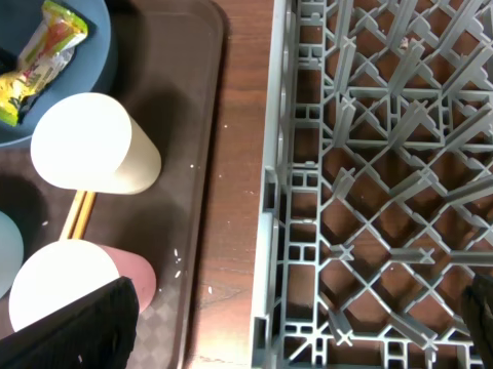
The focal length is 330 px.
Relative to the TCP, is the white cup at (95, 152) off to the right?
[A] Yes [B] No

B

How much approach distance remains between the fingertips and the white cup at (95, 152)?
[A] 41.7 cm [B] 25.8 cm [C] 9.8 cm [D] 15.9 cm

D

